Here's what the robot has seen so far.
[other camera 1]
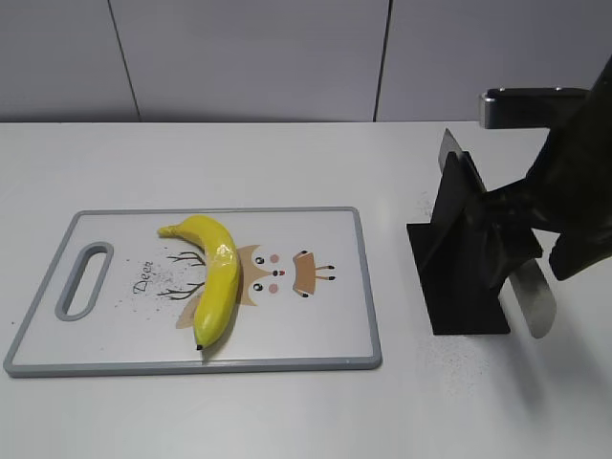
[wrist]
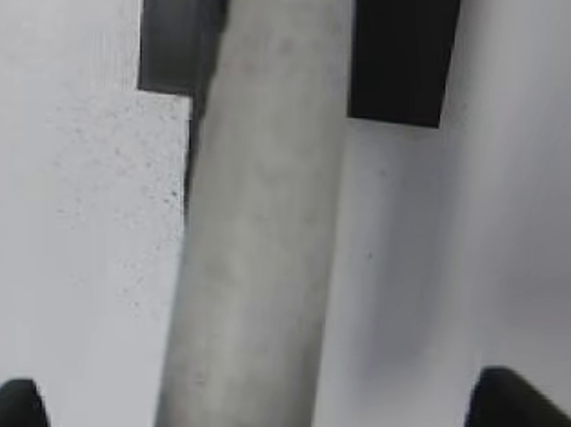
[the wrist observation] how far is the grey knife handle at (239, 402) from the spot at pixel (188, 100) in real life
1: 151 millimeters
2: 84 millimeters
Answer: 1: 151 millimeters
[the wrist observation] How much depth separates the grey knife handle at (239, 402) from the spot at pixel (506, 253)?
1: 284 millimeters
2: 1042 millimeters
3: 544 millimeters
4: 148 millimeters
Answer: 4: 148 millimeters
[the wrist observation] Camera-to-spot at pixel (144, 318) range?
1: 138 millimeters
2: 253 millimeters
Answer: 2: 253 millimeters
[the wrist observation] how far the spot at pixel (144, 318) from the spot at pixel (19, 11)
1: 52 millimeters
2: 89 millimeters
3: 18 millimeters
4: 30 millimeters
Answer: 2: 89 millimeters
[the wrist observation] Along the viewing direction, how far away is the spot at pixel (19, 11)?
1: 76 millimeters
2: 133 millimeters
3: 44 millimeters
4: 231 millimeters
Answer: 4: 231 millimeters
